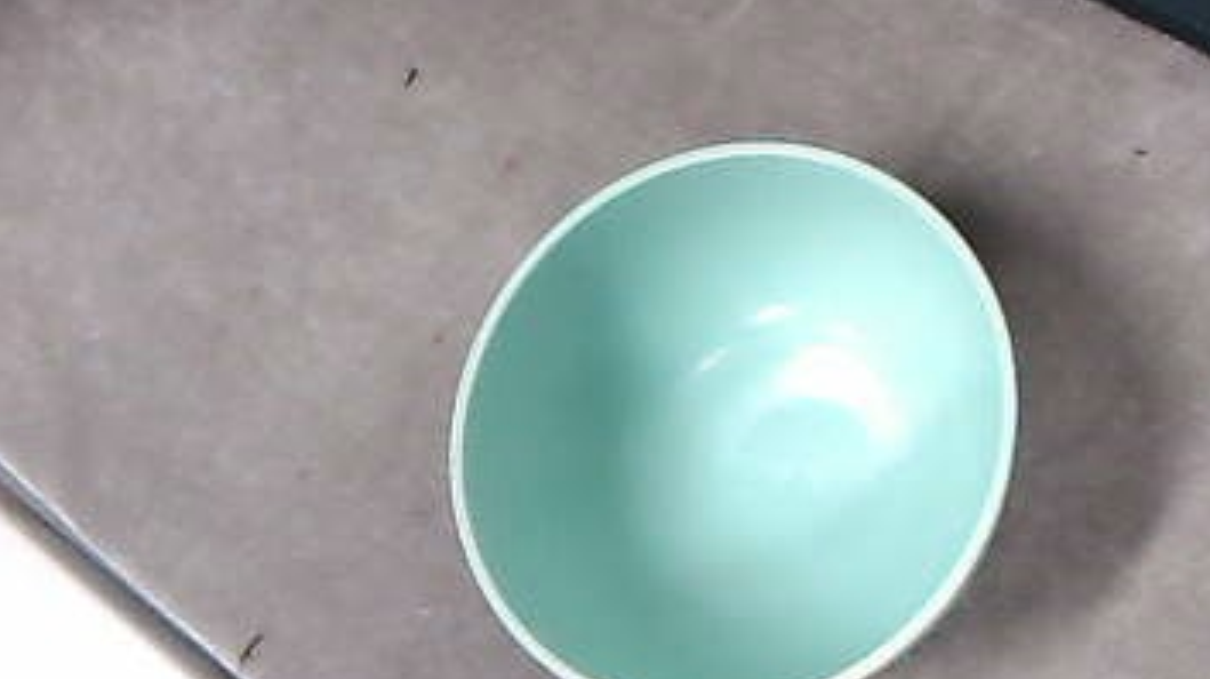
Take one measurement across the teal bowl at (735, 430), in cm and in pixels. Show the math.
True size ≈ 11.9 cm
Opposite edges: (450, 432), (1016, 432)
Apparent size = 1016 − 450 = 566 px
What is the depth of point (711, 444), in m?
0.367
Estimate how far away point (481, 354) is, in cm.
33.0
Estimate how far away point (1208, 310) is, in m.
0.341
